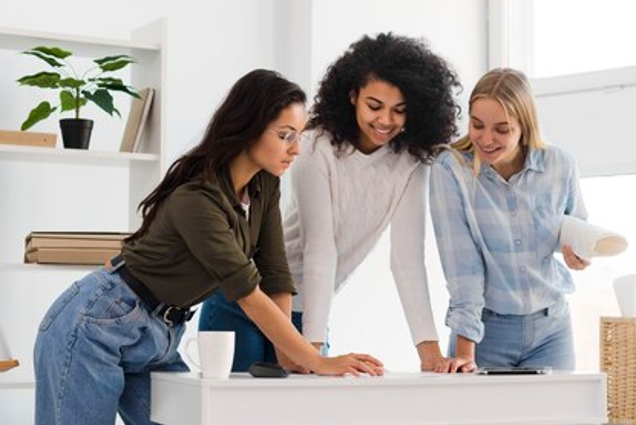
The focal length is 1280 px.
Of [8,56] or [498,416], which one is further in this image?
[8,56]

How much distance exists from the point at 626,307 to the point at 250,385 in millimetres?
1558

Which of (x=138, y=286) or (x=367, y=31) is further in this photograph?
(x=367, y=31)

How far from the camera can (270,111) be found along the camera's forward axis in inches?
97.7

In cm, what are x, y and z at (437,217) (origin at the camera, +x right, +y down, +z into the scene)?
(26, 1, 281)

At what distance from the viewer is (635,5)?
4420 millimetres

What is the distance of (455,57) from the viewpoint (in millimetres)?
4651

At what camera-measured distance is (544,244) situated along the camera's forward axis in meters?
2.79

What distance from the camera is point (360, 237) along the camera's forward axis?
2.82m

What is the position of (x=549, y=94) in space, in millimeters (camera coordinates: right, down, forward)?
(828, -422, 4547)

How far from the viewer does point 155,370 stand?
256cm

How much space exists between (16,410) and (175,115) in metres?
1.06

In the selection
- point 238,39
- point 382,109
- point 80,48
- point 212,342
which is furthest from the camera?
point 238,39

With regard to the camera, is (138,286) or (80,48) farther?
(80,48)

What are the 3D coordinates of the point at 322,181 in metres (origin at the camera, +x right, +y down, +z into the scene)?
(0.01, -0.07, 2.75)

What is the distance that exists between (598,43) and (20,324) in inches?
86.3

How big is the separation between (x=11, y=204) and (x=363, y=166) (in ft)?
4.79

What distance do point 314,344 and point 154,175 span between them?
3.93 feet

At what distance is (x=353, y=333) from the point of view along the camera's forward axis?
4.33 meters

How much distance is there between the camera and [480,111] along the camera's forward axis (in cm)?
272

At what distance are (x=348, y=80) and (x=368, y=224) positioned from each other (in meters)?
0.32

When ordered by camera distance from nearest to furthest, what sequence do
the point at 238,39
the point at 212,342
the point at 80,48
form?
the point at 212,342 < the point at 80,48 < the point at 238,39

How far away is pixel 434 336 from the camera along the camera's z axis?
2755 mm
